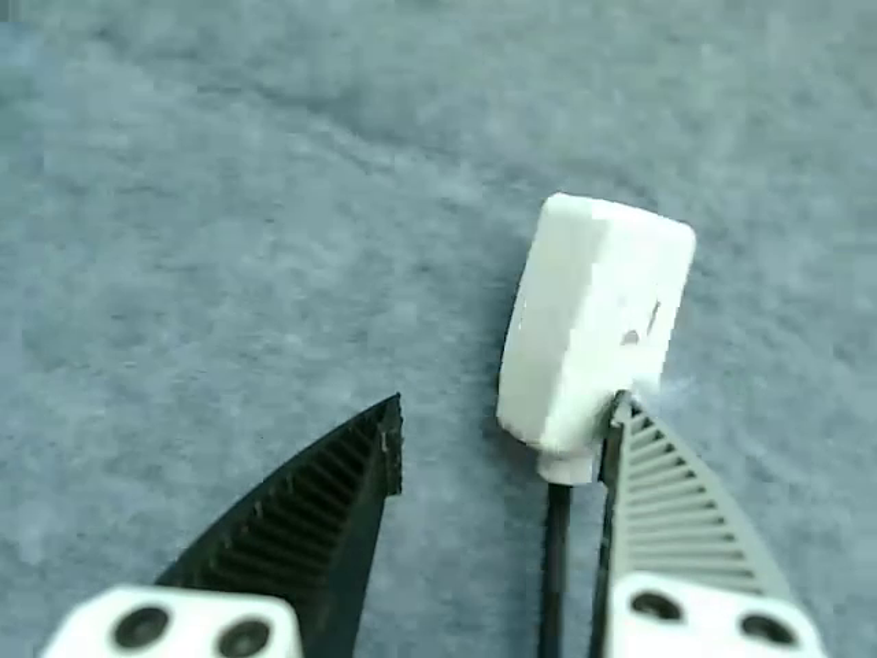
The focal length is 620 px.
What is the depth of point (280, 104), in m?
0.14
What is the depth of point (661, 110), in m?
0.14
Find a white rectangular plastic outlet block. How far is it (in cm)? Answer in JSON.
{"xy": [607, 267], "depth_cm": 11.6}
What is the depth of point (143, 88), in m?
0.14
